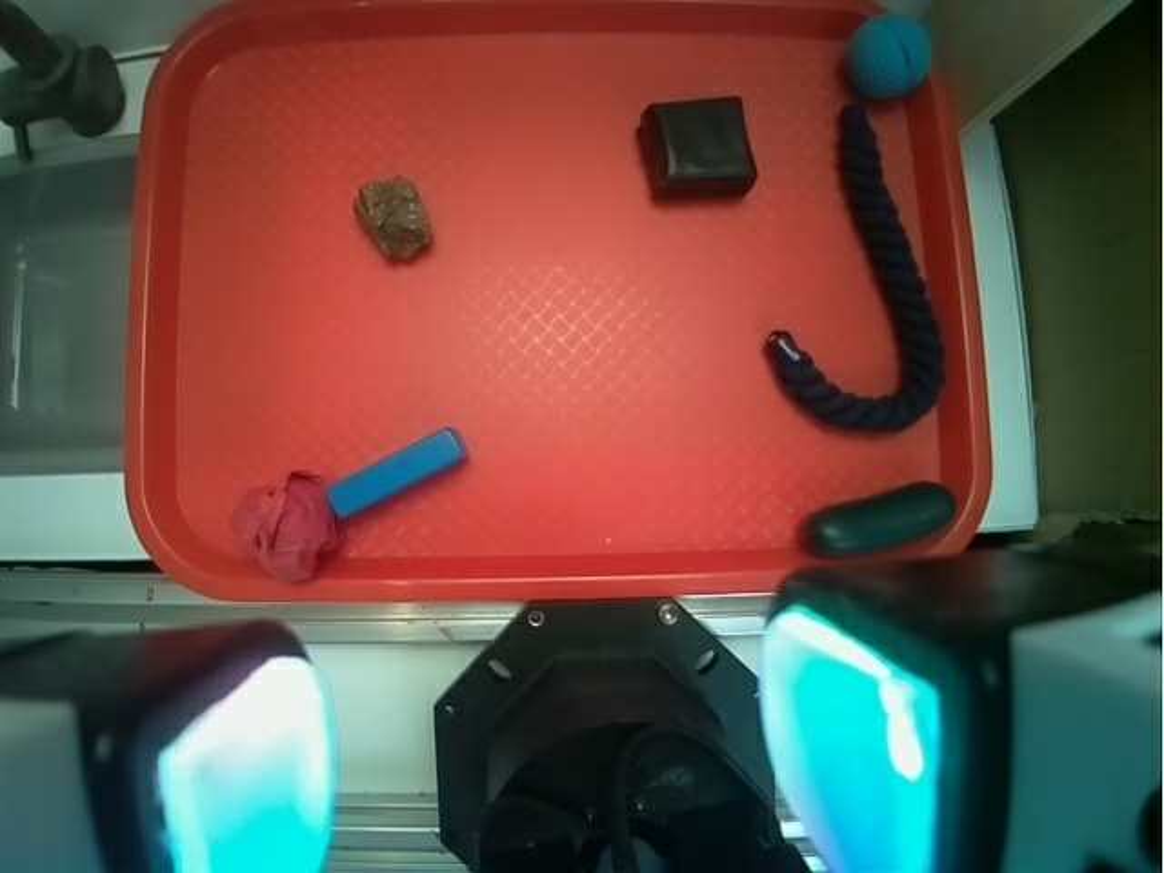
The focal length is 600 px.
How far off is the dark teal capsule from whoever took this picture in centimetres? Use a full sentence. The z-distance from the camera to the dark teal capsule is 27.7 cm.
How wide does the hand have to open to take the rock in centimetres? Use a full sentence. The true width of the rock is 3.2 cm.
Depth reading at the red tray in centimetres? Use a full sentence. The camera is separated from the red tray by 29.3 cm.
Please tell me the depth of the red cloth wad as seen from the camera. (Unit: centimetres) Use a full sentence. The image puts the red cloth wad at a depth of 26.1 cm.
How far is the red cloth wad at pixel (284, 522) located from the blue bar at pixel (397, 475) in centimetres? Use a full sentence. A straight line from the red cloth wad to the blue bar would be 5.3 cm long.
